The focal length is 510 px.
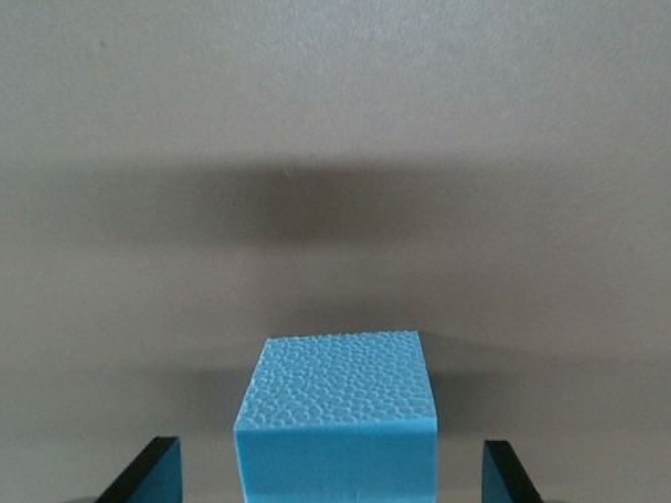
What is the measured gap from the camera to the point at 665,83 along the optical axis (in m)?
0.169

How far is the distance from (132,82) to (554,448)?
0.719 feet

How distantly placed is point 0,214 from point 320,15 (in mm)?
136

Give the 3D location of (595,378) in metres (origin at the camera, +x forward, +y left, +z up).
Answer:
(0.203, -0.107, -0.052)

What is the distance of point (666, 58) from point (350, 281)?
13.4 centimetres

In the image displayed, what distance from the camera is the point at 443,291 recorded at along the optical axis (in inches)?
7.67

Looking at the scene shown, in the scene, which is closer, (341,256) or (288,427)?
(288,427)

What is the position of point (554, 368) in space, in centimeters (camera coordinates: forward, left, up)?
(20.2, -8.9, -4.8)

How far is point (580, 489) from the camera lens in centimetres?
21.9

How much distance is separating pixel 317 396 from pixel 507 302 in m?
0.085

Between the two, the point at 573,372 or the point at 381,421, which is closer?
the point at 381,421

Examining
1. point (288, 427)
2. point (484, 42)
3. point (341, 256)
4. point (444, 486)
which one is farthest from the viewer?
point (444, 486)

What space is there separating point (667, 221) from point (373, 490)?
0.143 m

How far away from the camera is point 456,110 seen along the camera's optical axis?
0.175 meters

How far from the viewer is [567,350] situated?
200 mm

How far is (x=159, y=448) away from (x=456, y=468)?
0.433 feet

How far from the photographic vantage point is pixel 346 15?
0.168m

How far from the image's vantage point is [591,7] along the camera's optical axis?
0.163 m

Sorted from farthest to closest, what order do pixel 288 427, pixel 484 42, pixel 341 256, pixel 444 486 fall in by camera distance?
1. pixel 444 486
2. pixel 341 256
3. pixel 484 42
4. pixel 288 427

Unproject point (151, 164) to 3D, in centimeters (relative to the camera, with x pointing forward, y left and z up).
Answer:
(18.6, 6.5, 3.1)

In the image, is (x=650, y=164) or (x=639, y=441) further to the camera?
(x=639, y=441)

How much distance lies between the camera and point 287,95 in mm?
177

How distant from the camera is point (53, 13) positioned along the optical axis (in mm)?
173
